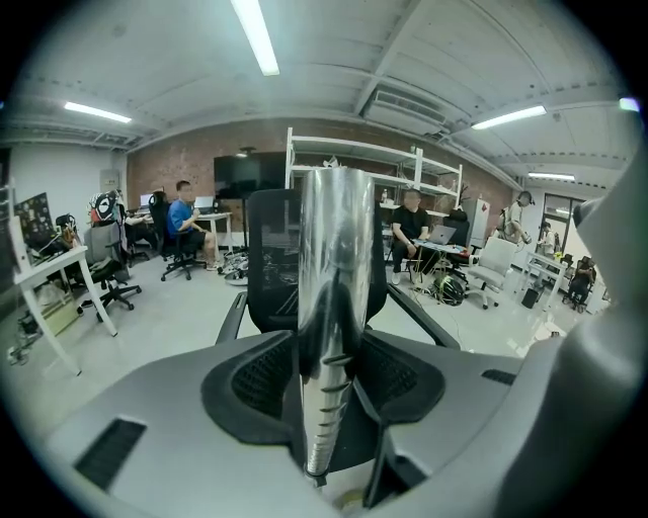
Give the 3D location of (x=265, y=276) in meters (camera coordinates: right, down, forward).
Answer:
(-0.186, 0.064, 0.481)

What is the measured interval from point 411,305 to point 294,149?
9.696 ft

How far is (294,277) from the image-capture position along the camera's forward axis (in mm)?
519

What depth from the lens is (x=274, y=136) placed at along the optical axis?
2.422 metres

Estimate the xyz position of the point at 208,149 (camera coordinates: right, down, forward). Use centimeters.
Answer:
(-236.7, -222.6, 233.8)

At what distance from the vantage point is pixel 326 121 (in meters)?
2.405

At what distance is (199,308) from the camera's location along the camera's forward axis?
1295 mm

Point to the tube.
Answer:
(331, 303)

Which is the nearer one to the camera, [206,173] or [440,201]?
[206,173]

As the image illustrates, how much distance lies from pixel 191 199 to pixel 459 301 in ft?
16.602

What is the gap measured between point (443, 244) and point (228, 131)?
163.54 inches

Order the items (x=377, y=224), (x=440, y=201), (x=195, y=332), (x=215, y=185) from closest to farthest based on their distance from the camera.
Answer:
(x=377, y=224)
(x=195, y=332)
(x=215, y=185)
(x=440, y=201)

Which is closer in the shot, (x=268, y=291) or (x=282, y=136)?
(x=268, y=291)

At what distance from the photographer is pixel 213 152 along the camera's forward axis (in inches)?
93.44

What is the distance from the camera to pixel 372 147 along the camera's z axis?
2.013 m

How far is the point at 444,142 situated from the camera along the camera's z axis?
8.052ft

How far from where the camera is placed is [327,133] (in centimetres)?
247.8

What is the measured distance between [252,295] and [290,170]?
210.1 centimetres
